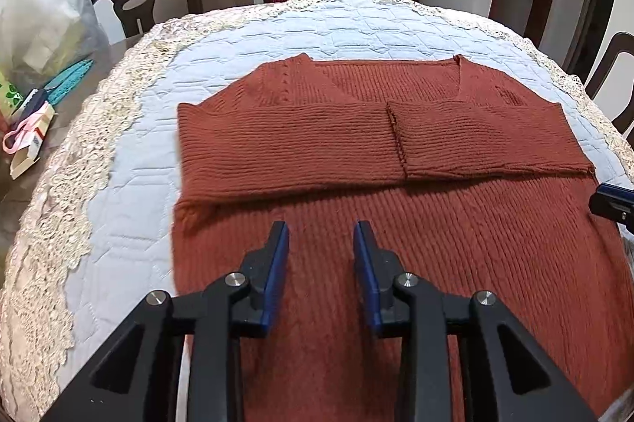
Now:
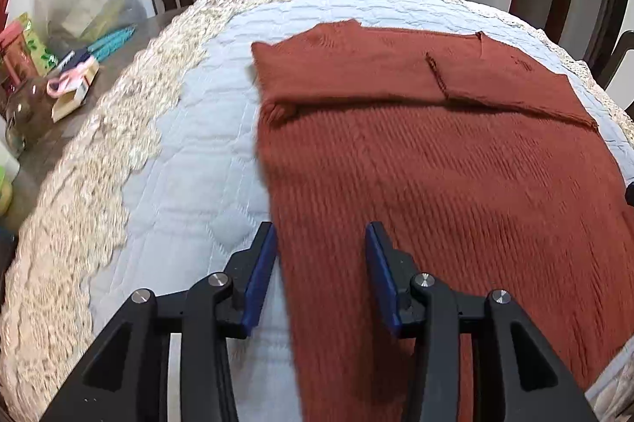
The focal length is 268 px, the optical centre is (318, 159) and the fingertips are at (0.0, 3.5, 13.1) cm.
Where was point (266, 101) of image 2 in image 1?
[178, 202]
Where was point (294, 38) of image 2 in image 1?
[229, 89]
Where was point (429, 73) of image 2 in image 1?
[388, 133]
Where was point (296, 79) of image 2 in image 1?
[216, 163]
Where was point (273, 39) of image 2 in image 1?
[210, 87]
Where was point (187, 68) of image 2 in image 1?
[121, 130]
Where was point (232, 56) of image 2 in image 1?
[165, 114]
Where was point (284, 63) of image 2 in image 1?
[208, 134]
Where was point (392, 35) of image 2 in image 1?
[349, 73]
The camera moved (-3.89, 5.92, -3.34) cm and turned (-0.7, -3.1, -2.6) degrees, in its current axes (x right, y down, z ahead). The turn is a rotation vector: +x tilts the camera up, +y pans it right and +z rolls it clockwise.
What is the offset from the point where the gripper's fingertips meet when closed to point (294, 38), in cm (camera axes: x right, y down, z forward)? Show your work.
Match in image 1: (229, 89)
Lens distortion: small
Without the rotation = (229, 89) rotated by (0.7, 3.1, 2.6) degrees = (248, 83)
Parallax in x = 248 - 294 = -46 px
Pixels from centre = 248 - 318 = -70 px
Depth = (focal length × move right - pixels from centre × move ahead) / parallax = (268 × (-3.89) - (-70) × (-3.34)) / (-46) = (-1042.52 - 233.8) / (-46) = -1276.32 / (-46) = 27.7 cm
Right of the camera ≈ -2.7 cm
Down from the camera ≈ -13.4 cm
From the fingertips = (right, down, depth) - fingertips = (-2.7, -13.4, 27.7) - (0.0, 3.5, 13.1) = (-2.7, -16.9, 14.6) cm
Would the fingertips close on that exact spot? no
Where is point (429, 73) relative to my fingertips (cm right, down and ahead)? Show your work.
Match in image 1: (388, 133)
Lens distortion: too large to triangulate
Depth ≈ 21.5 cm
Right of the camera ≈ 9.8 cm
Down from the camera ≈ -7.6 cm
From the fingertips = (right, down, depth) - fingertips = (9.8, -7.6, 21.5) - (0.0, 3.5, 13.1) = (9.8, -11.1, 8.4) cm
Would the fingertips close on that exact spot? no
